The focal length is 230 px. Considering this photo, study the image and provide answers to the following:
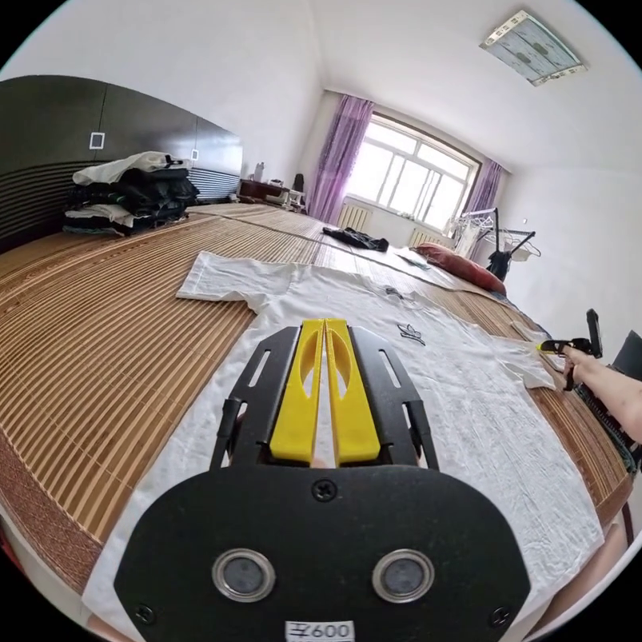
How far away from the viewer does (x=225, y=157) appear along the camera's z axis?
161.7 cm

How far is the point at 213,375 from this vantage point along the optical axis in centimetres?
26.7

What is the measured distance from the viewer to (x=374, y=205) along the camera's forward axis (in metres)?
4.560

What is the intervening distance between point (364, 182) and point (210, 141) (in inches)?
155.39

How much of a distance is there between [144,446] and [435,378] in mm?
472

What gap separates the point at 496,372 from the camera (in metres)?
0.505

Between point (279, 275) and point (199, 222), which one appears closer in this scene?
point (279, 275)

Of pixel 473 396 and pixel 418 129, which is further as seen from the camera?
pixel 418 129

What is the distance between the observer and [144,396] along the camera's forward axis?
0.204 m

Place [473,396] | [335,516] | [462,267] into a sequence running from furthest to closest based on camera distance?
[462,267] → [473,396] → [335,516]

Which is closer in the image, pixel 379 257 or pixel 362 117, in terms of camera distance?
pixel 379 257

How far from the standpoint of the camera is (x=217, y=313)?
385mm

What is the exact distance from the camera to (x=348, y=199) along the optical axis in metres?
4.549

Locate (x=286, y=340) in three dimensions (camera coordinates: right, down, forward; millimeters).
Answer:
(-16, 9, 106)

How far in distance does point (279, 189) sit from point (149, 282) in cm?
237.1

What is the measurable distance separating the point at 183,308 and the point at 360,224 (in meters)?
5.000

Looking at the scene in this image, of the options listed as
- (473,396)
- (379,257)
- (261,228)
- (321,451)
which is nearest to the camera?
(321,451)

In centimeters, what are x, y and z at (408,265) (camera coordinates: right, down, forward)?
(55.9, -35.4, 134.9)

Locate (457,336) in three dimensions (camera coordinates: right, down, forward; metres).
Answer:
(0.423, 0.050, 0.625)

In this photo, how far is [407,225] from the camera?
4674 millimetres

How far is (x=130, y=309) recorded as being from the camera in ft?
1.007

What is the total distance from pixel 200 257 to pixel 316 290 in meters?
0.330

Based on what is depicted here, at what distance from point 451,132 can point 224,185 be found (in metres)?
4.865
